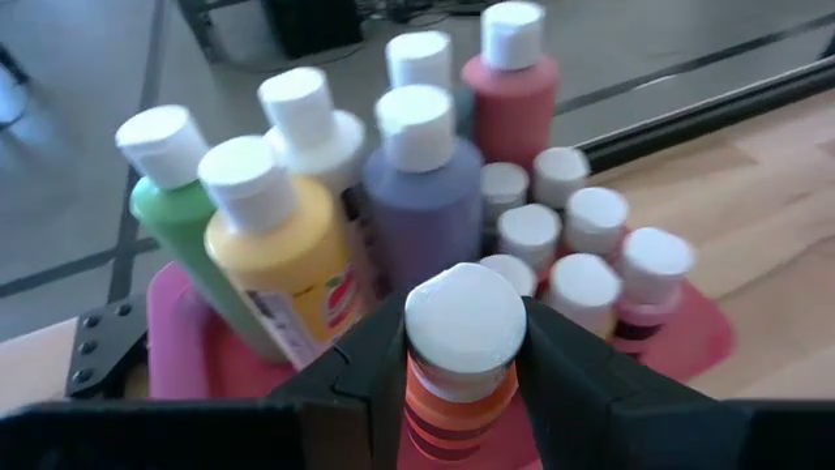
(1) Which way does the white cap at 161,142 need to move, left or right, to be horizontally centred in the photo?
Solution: Right
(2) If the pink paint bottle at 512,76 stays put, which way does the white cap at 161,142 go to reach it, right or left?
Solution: Right
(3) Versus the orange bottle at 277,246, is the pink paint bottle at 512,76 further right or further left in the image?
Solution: Right
